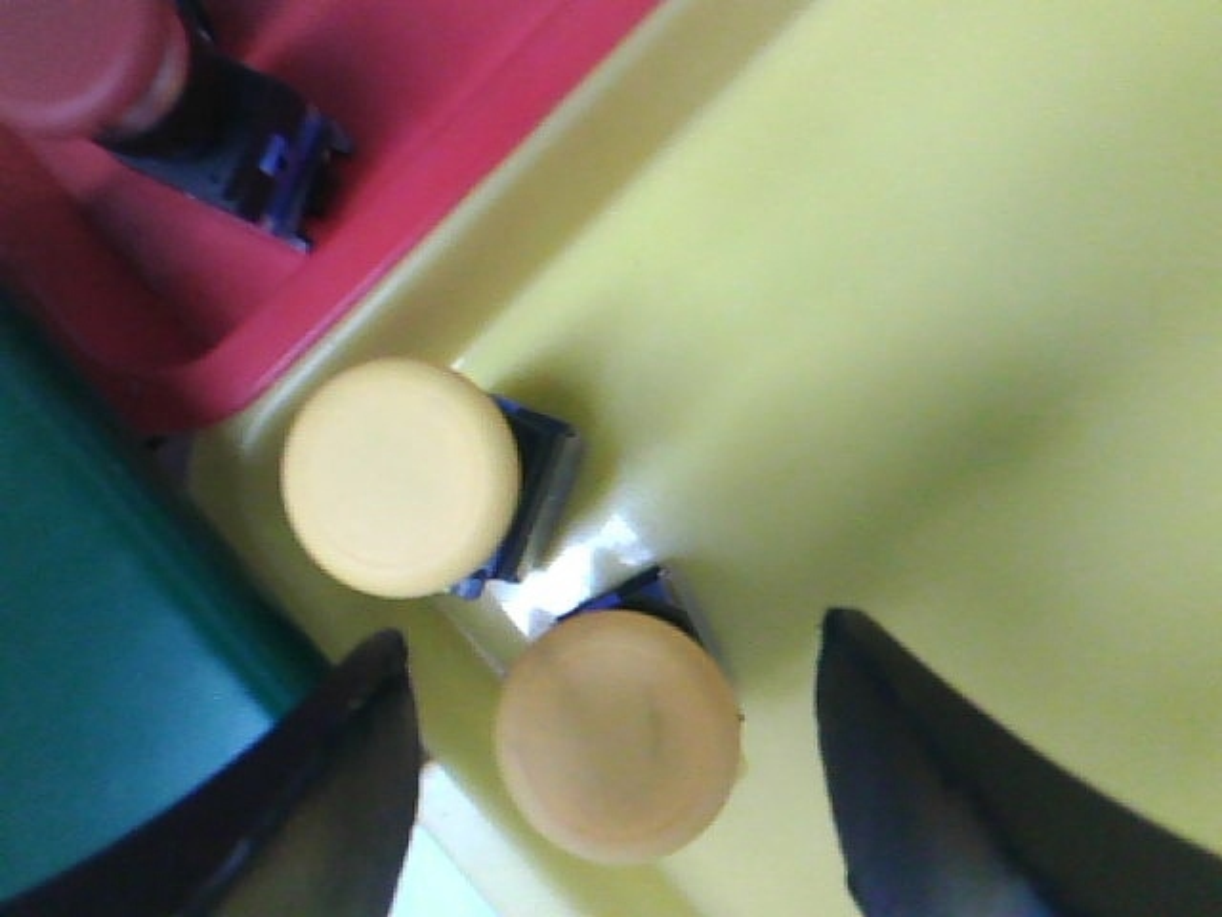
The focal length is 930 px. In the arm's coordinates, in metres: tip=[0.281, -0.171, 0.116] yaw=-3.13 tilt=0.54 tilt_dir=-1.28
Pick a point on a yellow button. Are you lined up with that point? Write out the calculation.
Yellow button: at (619, 732)
Spot straight below the gripper: (646, 676)
Error right in the picture ≈ -0.004 m
Error up in the picture ≈ -0.008 m
Picture right, in the arm's axes = (cos(yaw), sin(yaw)) = (cos(-3.13), sin(-3.13)) = (-1.000, -0.012)
Picture up, in the arm's axes = (-sin(yaw), cos(yaw)) = (0.012, -1.000)
Move = error right × picture right + error up × picture up = -0.004 × (-1.000, -0.012) + (-0.008) × (0.012, -1.000) = (0.004, 0.008) m
Target = tip + move = (0.281, -0.171) + (0.004, 0.008) = (0.285, -0.163) m
Length of the move = √(0.004² + 0.008²) = 0.009 m
Lined up (within 0.02 m)? 0.009 < 0.02, so yes
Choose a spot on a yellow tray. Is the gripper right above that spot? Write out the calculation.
Yellow tray: at (917, 325)
Spot straight below the gripper: (646, 676)
Error right in the picture ≈ 0.054 m
Error up in the picture ≈ 0.068 m
Picture right, in the arm's axes = (cos(yaw), sin(yaw)) = (cos(-3.13), sin(-3.13)) = (-1.000, -0.012)
Picture up, in the arm's axes = (-sin(yaw), cos(yaw)) = (0.012, -1.000)
Move = error right × picture right + error up × picture up = 0.054 × (-1.000, -0.012) + 0.068 × (0.012, -1.000) = (-0.053, -0.069) m
Target = tip + move = (0.281, -0.171) + (-0.053, -0.069) = (0.228, -0.240) m
Length of the move = √((-0.053)² + (-0.069)²) = 0.087 m
Lined up (within 0.02 m)? 0.087 ≥ 0.02, so no
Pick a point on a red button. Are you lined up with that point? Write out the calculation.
Red button: at (75, 62)
Spot straight below the gripper: (646, 676)
Error right in the picture ≈ -0.088 m
Error up in the picture ≈ 0.101 m
Picture right, in the arm's axes = (cos(yaw), sin(yaw)) = (cos(-3.13), sin(-3.13)) = (-1.000, -0.012)
Picture up, in the arm's axes = (-sin(yaw), cos(yaw)) = (0.012, -1.000)
Move = error right × picture right + error up × picture up = -0.088 × (-1.000, -0.012) + 0.101 × (0.012, -1.000) = (0.089, -0.100) m
Target = tip + move = (0.281, -0.171) + (0.089, -0.100) = (0.370, -0.271) m
Length of the move = √(0.089² + (-0.100)²) = 0.134 m
Lined up (within 0.02 m)? 0.134 ≥ 0.02, so no
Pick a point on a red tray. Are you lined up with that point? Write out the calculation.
Red tray: at (449, 134)
Spot straight below the gripper: (646, 676)
Error right in the picture ≈ -0.041 m
Error up in the picture ≈ 0.106 m
Picture right, in the arm's axes = (cos(yaw), sin(yaw)) = (cos(-3.13), sin(-3.13)) = (-1.000, -0.012)
Picture up, in the arm's axes = (-sin(yaw), cos(yaw)) = (0.012, -1.000)
Move = error right × picture right + error up × picture up = -0.041 × (-1.000, -0.012) + 0.106 × (0.012, -1.000) = (0.042, -0.106) m
Target = tip + move = (0.281, -0.171) + (0.042, -0.106) = (0.323, -0.277) m
Length of the move = √(0.042² + (-0.106)²) = 0.114 m
Lined up (within 0.02 m)? 0.114 ≥ 0.02, so no
